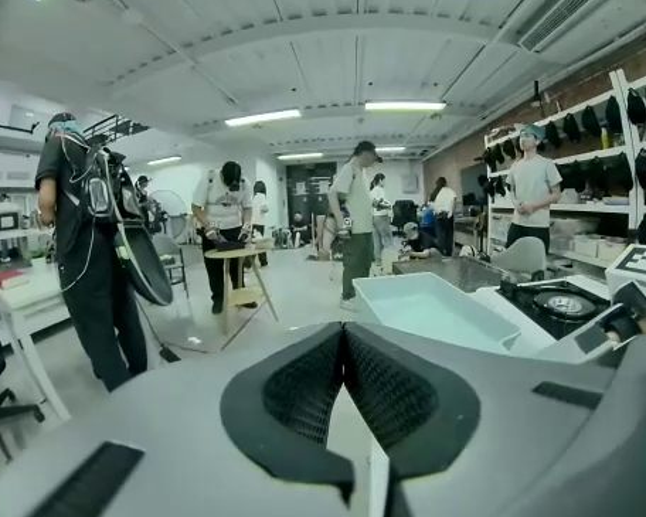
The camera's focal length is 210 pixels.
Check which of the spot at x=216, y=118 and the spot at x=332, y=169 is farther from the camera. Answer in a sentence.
Between the spot at x=216, y=118 and the spot at x=332, y=169, the greater distance from the camera belongs to the spot at x=332, y=169.

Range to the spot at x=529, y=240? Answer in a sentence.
The camera's distance to the spot at x=529, y=240 comes out to 123 centimetres.

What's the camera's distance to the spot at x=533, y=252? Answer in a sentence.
The estimated depth of the spot at x=533, y=252 from the camera is 117 centimetres.

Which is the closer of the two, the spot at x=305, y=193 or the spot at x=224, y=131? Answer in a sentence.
Weighing the spot at x=305, y=193 against the spot at x=224, y=131 for camera distance, the nearer is the spot at x=224, y=131.

